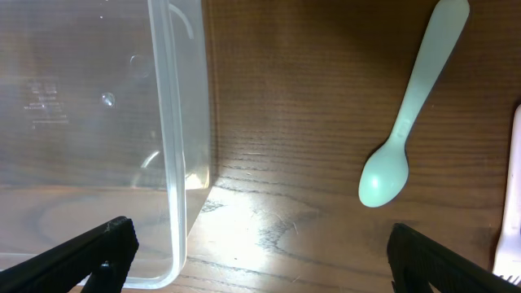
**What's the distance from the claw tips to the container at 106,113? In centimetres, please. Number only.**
19.0

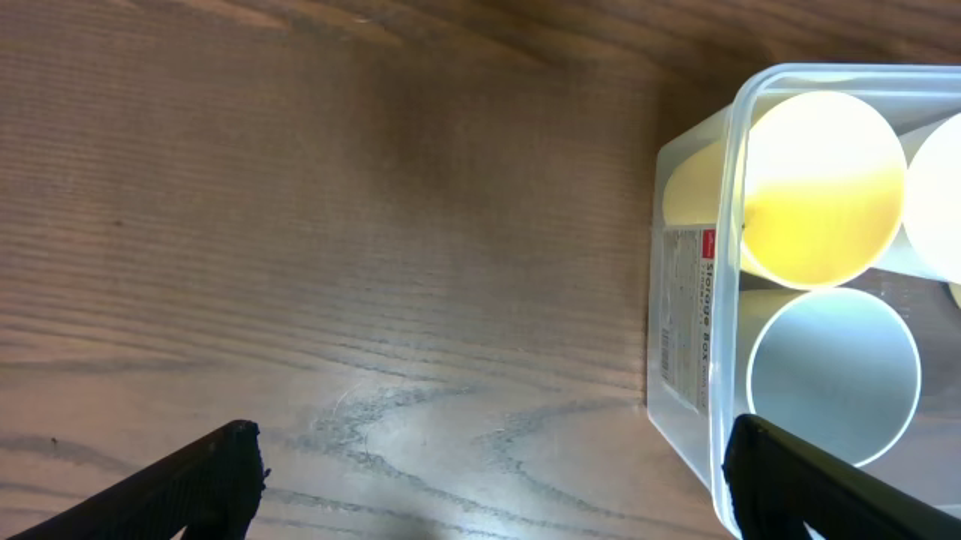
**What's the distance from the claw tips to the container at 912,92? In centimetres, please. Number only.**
22.0

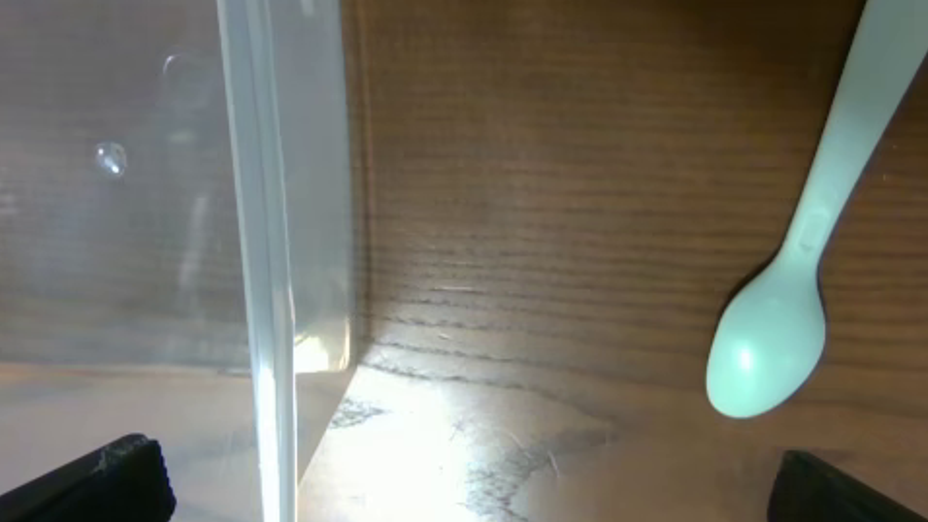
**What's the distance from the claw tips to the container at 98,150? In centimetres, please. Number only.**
19.3

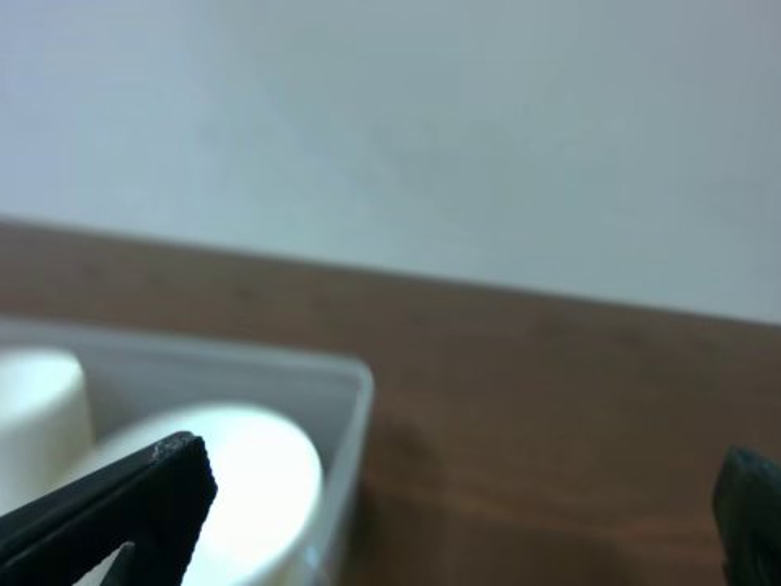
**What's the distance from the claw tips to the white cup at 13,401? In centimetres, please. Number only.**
29.4

